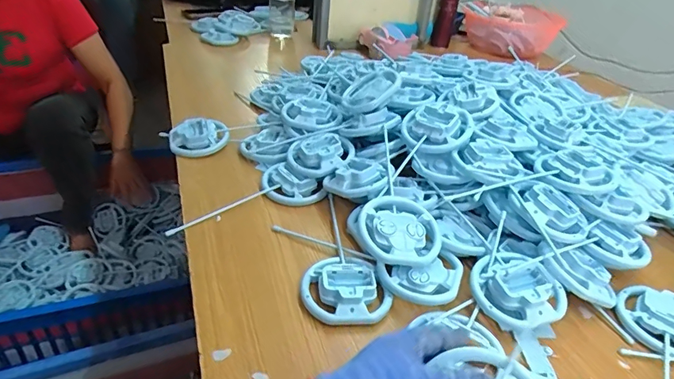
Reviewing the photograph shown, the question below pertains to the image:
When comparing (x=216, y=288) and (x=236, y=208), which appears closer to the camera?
(x=216, y=288)

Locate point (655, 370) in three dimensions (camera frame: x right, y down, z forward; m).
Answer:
(0.341, 0.194, 0.475)

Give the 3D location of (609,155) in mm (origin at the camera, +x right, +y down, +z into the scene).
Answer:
(449, -56, 731)

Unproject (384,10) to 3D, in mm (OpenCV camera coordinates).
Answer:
(169, -629, 1560)

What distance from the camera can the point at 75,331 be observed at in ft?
3.154

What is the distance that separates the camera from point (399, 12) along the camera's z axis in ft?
5.244

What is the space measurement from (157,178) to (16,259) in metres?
0.456

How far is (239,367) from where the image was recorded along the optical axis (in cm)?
43.5

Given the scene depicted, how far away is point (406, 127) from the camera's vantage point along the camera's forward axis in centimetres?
70.0

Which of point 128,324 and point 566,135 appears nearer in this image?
point 566,135

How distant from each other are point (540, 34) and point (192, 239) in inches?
58.81

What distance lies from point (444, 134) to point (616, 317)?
321 millimetres

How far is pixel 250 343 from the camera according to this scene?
1.499 feet

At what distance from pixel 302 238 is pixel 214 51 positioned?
1228 mm

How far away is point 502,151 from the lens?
666 millimetres

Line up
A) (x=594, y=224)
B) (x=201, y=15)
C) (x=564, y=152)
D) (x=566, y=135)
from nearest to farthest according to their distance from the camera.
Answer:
(x=594, y=224) < (x=564, y=152) < (x=566, y=135) < (x=201, y=15)

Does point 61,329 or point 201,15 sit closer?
point 61,329

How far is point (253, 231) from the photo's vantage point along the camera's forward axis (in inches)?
24.04

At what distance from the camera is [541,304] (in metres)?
0.490

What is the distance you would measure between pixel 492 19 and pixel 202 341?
159.4 centimetres

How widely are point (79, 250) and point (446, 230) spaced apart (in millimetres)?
1160

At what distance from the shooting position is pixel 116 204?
53.46 inches

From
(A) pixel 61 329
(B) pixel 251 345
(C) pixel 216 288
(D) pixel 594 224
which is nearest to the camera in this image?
(B) pixel 251 345
